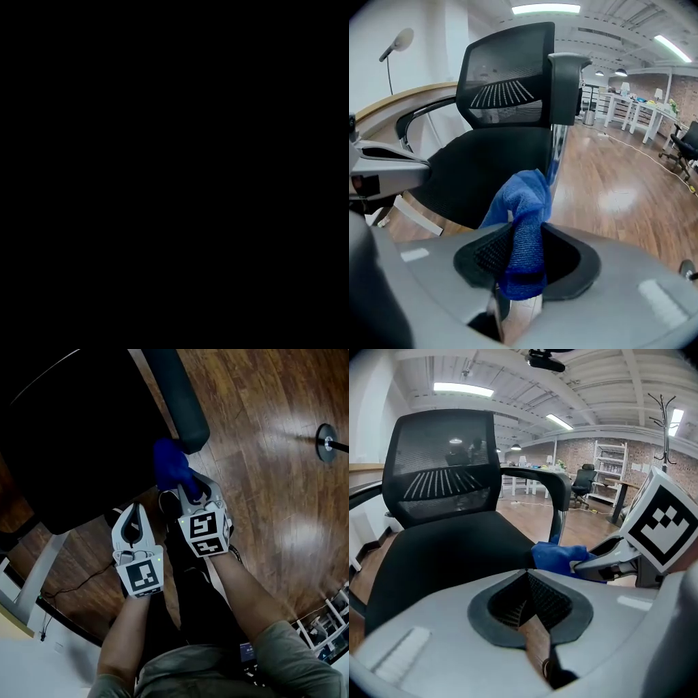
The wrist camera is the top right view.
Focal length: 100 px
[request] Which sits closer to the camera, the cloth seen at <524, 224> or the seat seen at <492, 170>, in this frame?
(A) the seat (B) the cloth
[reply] B
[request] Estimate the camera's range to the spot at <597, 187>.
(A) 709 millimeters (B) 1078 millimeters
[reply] A
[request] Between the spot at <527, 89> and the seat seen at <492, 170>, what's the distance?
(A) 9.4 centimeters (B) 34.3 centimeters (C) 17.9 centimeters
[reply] B
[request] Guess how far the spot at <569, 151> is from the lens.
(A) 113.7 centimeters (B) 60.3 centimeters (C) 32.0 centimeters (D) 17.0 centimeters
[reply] A
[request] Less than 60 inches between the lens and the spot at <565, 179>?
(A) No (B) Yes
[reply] B
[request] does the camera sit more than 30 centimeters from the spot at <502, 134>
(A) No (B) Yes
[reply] B
